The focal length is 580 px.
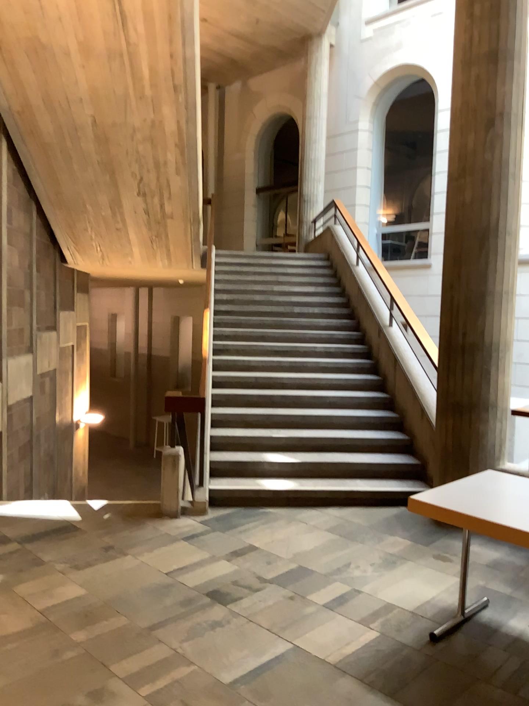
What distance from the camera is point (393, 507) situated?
15.8 ft

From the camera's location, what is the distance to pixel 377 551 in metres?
3.95

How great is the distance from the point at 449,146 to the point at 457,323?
1372 millimetres

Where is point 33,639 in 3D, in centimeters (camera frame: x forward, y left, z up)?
(278, 110, -140)

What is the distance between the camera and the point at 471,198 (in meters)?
4.35

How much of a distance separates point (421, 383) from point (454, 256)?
3.35 ft

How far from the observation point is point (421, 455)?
484cm

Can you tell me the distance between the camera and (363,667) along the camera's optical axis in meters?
2.66

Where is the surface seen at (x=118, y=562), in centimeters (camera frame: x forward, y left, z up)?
(366, 91, -136)

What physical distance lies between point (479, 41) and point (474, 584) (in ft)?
12.3

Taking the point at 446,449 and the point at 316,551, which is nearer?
the point at 316,551

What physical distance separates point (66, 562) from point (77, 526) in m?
0.62

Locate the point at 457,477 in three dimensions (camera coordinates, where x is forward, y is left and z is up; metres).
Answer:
(4.59, -1.52, -1.03)

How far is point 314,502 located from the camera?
4918mm

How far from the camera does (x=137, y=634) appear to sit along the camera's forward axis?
286 centimetres

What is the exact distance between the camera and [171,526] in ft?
14.2

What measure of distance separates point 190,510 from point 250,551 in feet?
3.10

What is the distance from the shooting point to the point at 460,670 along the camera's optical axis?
266 centimetres

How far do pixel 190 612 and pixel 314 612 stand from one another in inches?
25.9
